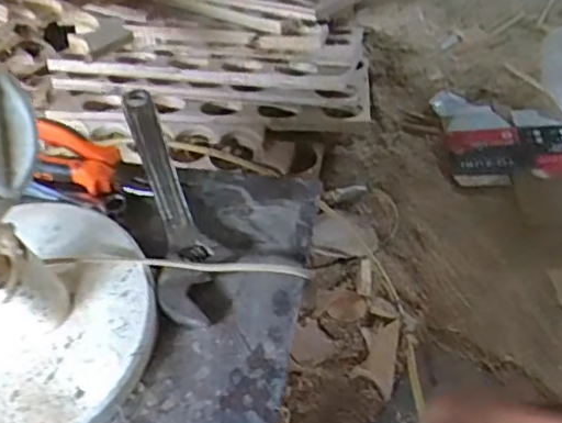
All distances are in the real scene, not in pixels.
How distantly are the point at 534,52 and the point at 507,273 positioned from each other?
0.500 m

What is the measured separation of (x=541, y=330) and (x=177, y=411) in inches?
22.04

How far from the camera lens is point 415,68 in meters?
1.159

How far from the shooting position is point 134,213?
51.2 cm

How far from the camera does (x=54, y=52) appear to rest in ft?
3.717

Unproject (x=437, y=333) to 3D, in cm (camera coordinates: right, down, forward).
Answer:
(20.1, 15.7, 79.2)

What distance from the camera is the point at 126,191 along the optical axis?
0.512m

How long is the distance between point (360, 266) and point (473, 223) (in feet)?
0.612

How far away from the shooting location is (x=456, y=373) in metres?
0.738

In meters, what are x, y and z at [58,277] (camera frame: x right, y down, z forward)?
(-0.158, 0.047, 0.439)

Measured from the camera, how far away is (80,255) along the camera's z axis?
0.457 meters

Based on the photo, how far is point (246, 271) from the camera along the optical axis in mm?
461

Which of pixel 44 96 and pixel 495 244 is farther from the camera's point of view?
pixel 44 96

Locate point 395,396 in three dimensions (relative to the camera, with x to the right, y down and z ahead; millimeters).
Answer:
(134, 216, 716)

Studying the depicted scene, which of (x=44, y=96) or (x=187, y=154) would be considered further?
(x=44, y=96)

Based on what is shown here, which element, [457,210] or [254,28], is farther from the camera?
[254,28]

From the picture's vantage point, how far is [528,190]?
0.960 m

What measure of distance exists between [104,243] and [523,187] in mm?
718

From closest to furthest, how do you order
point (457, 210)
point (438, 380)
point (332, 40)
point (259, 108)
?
point (438, 380) < point (457, 210) < point (259, 108) < point (332, 40)

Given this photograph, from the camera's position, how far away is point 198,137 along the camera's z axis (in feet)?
3.276

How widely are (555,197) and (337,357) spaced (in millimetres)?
442

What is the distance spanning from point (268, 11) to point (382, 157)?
0.347 metres

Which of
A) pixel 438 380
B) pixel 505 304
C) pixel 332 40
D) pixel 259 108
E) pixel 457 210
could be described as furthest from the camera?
pixel 332 40
